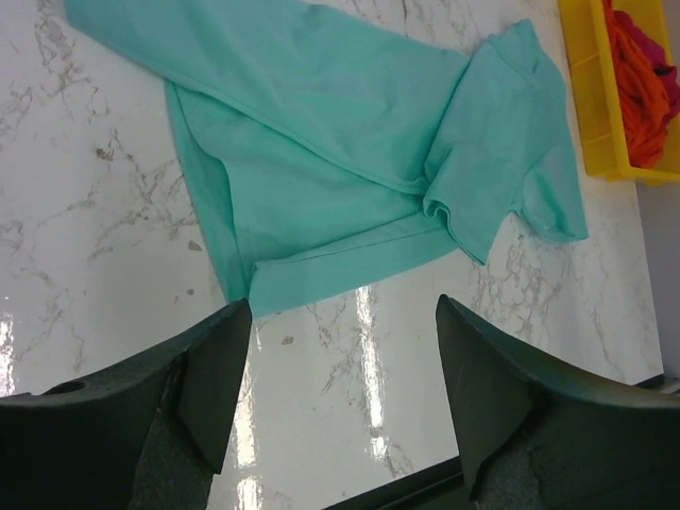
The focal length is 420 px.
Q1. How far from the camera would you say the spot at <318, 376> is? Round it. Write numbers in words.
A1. fourteen inches

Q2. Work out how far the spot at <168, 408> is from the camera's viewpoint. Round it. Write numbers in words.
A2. three inches

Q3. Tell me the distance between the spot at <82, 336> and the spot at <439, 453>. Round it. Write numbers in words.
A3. thirteen inches

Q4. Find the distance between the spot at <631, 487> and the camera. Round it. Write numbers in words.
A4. two inches

